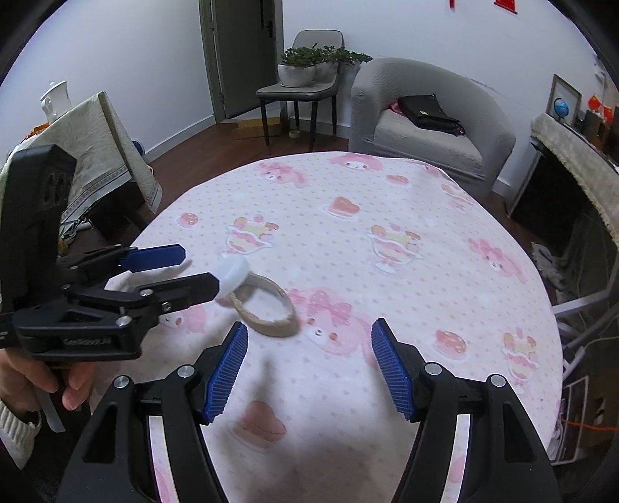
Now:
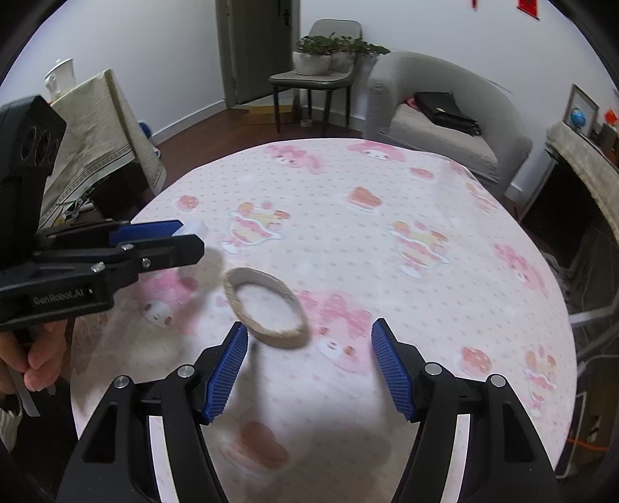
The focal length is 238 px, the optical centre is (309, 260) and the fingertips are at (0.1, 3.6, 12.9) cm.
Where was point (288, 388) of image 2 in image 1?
[282, 370]
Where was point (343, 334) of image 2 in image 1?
[328, 323]
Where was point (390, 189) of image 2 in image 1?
[368, 196]
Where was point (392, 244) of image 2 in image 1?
[369, 245]
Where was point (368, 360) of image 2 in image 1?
[351, 344]
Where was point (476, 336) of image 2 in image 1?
[450, 321]
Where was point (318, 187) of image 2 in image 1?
[303, 200]
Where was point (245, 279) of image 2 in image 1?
[243, 282]
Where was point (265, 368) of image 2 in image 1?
[262, 354]
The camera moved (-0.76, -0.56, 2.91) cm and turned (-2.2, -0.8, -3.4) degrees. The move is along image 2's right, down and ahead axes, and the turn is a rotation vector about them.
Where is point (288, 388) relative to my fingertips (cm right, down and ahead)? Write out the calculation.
Same point in image 1: (282, 370)
Lens distortion: too large to triangulate
Estimated depth ~ 11.9 cm
Right of the camera ~ -1.2 cm
Down from the camera ~ 7.1 cm
Offset = (right, down, depth) - fingertips = (-1.2, 7.1, 11.9) - (0.1, 3.6, 12.9) = (-1.3, 3.5, -1.0) cm
Between the fingers? no
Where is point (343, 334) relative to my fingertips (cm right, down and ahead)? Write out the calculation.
Same point in image 1: (328, 323)
Lens distortion: small
Without the rotation = (328, 323) rotated by (2.2, 0.8, 3.4) degrees = (328, 314)
Shift in y = 314 - 334 = -20 px
Pixels from centre = 314 - 260 = 54 px
Depth = (focal length * move down - pixels from centre * move ahead) / shift = (238 * (-0.56) - 54 * 2.91) / (-20) = (-133.28 - 157.14) / (-20) = -290.42 / (-20) = 14.5 cm
Right of the camera ~ 2.2 cm
Down from the camera ~ 4.7 cm
Offset = (right, down, depth) - fingertips = (2.2, 4.7, 14.5) - (0.1, 3.6, 12.9) = (2.1, 1.1, 1.6) cm
Between the fingers? maybe
